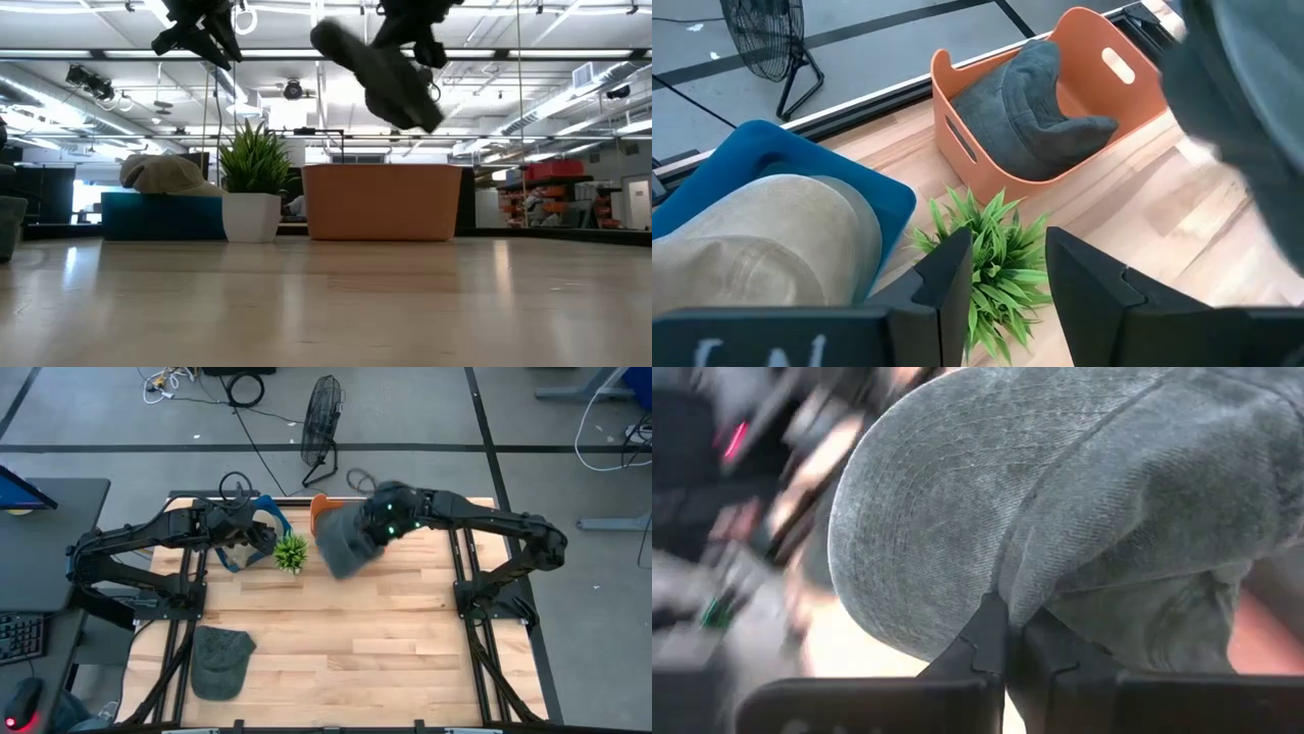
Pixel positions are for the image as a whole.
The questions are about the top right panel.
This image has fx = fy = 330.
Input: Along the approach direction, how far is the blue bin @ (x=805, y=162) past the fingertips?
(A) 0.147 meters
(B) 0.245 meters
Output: B
